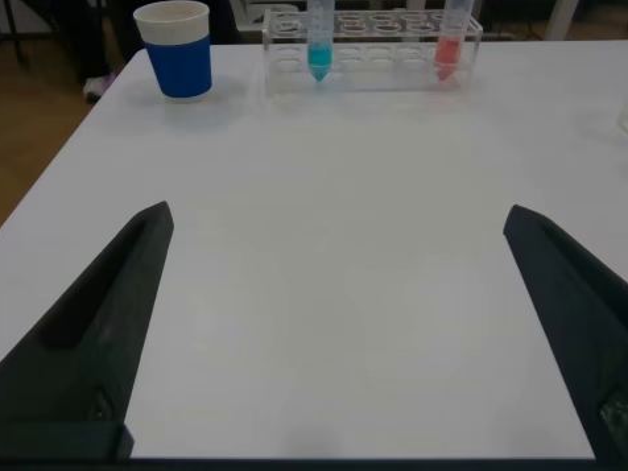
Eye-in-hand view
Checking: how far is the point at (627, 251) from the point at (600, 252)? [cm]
2.0 cm
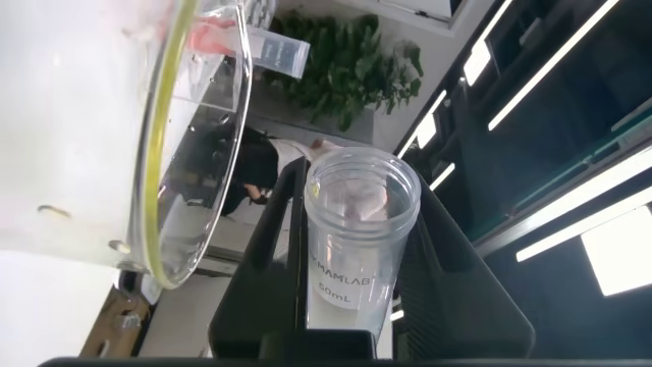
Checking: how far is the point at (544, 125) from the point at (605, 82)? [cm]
67.6 cm
